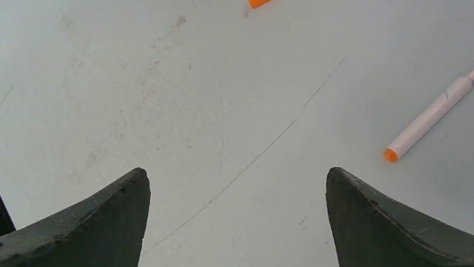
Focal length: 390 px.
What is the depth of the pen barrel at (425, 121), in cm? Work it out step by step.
Physical size ≈ 8.7 cm
Endpoints: (395, 151), (469, 79)
Apparent size = √((469 − 395)² + (151 − 79)²) = 103 px
Depth = focal length × physical size ÷ apparent size = 390 × 8.7 ÷ 103 = 32.9 cm
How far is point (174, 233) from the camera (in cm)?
34.6
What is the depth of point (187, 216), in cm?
34.7
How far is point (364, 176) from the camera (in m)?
0.319
